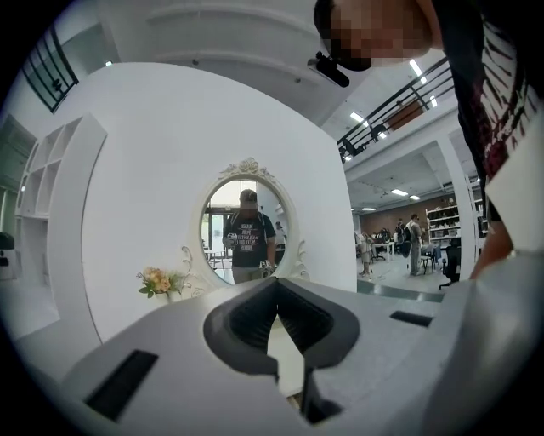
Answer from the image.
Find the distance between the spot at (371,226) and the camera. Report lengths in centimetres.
Depth: 514.5 cm.
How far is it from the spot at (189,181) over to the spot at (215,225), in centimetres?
Roughly 24.6 cm.
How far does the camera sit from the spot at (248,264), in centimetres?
That's 61.8 cm.
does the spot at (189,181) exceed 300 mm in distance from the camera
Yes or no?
yes
